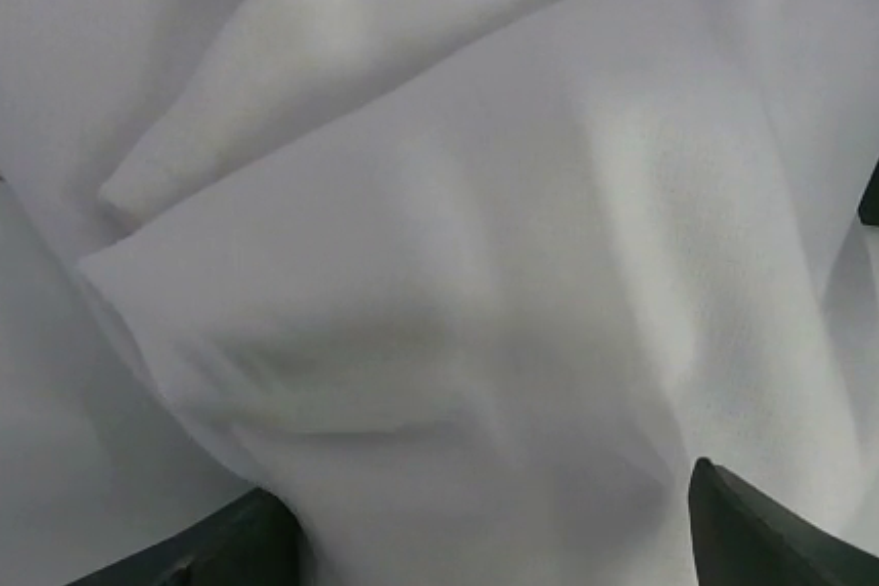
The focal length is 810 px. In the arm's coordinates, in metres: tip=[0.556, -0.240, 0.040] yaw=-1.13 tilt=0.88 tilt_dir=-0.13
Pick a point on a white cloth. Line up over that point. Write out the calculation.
White cloth: at (568, 269)
Where the gripper would land: (496, 484)
Error right in the picture ~ 0.004 m
Error up in the picture ~ 0.040 m
Picture right, in the arm's axes = (cos(yaw), sin(yaw)) = (cos(-1.13), sin(-1.13)) = (0.427, -0.904)
Picture up, in the arm's axes = (-sin(yaw), cos(yaw)) = (0.904, 0.427)
Move = error right * picture right + error up * picture up = 0.004 * (0.427, -0.904) + 0.040 * (0.904, 0.427) = (0.038, 0.013) m
Target = tip + move = (0.556, -0.240) + (0.038, 0.013) = (0.594, -0.227) m
Distance to move = sqrt(0.038**2 + 0.013**2) = 0.040 m
Lined up before the move (within 0.02 m)? 0.040 >= 0.02, so no
